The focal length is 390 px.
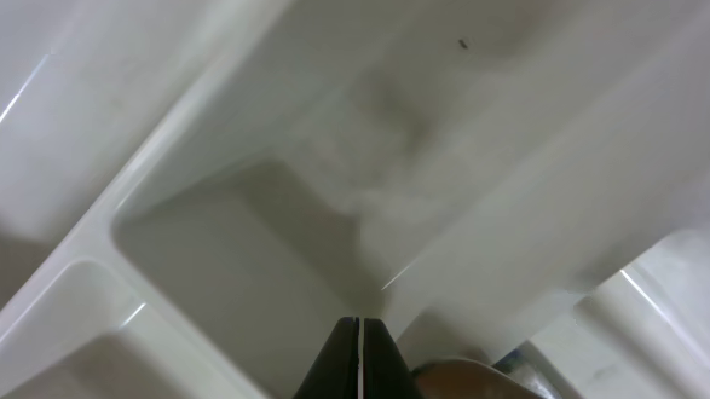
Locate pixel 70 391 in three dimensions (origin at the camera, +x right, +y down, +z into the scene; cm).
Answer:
(-10.9, 7.3, 15.0)

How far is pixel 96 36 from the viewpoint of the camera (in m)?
0.129

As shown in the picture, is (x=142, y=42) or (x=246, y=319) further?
(x=142, y=42)

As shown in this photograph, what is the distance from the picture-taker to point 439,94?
120 millimetres

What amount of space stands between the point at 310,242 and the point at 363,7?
76 mm

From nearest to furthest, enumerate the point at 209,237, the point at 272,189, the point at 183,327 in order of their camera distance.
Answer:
the point at 183,327 → the point at 209,237 → the point at 272,189

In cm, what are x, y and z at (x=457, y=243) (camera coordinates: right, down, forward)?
(3.3, 1.4, 12.7)

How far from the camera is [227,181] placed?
12.7 cm

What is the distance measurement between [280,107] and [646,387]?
151 mm

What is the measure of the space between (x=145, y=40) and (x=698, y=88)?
0.170 metres

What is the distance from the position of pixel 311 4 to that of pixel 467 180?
7.3 cm

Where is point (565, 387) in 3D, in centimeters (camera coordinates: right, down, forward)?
(7.0, 6.3, 13.1)

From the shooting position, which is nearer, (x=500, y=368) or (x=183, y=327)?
(x=183, y=327)

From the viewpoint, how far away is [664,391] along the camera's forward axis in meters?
0.128

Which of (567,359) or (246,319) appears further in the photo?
(567,359)

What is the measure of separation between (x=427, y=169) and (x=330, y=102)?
0.037 m

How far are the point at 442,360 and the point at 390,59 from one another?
0.330ft

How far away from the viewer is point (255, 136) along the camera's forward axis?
125 millimetres

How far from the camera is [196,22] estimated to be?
0.410 ft

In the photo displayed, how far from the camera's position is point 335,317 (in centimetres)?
12.9

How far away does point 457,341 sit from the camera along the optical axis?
0.439ft

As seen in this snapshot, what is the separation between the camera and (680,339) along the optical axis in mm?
124

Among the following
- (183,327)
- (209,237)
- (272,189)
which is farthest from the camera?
(272,189)
